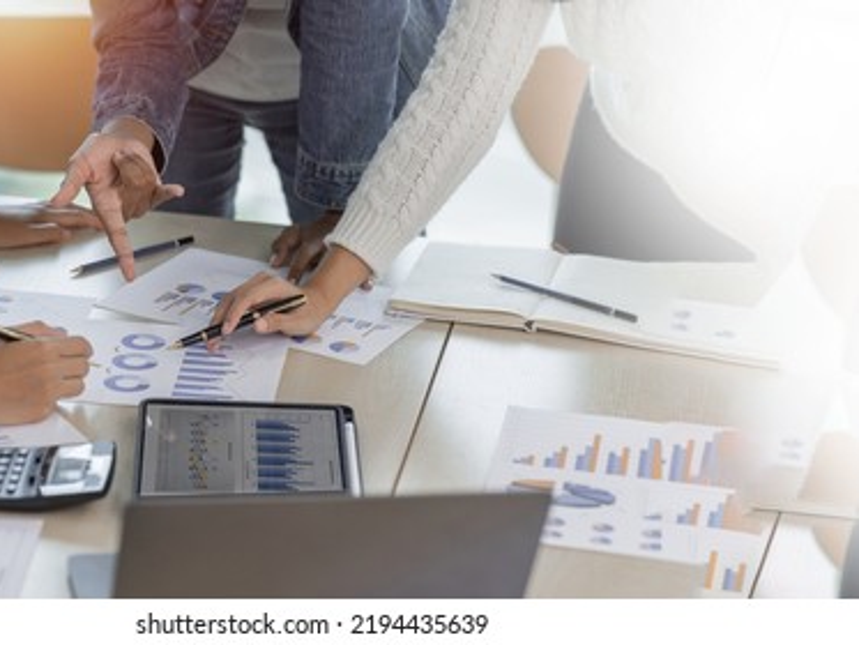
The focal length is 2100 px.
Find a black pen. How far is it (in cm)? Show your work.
Position in the image: (572, 300)
Endpoints: (493, 275), (636, 319)
Span in the image = √((636 - 493)² + (319 - 275)²) = 150 px
Real span ≈ 15.2 cm
Depth = focal length × real span / span in the image = 2100 × 15.2 / 150 = 212.8 cm
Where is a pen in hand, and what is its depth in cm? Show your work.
Position in the image: (242, 321)
Endpoints: (169, 348), (302, 296)
Span in the image = √((302 - 169)² + (348 - 296)²) = 143 px
Real span ≈ 14.2 cm
Depth = focal length × real span / span in the image = 2100 × 14.2 / 143 = 208.5 cm
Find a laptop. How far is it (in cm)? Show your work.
Position in the image: (330, 544)
Endpoints: (72, 567), (537, 540)
Span in the image = √((537 - 72)² + (567 - 540)²) = 466 px
Real span ≈ 33.4 cm
Depth = focal length × real span / span in the image = 2100 × 33.4 / 466 = 150.5 cm
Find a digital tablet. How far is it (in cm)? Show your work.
Position in the image: (245, 450)
Endpoints: (137, 448), (355, 450)
Span in the image = √((355 - 137)² + (450 - 448)²) = 218 px
Real span ≈ 19.2 cm
Depth = focal length × real span / span in the image = 2100 × 19.2 / 218 = 185.0 cm
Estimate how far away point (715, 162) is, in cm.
228.5
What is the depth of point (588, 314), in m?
2.135
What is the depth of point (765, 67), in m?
2.214
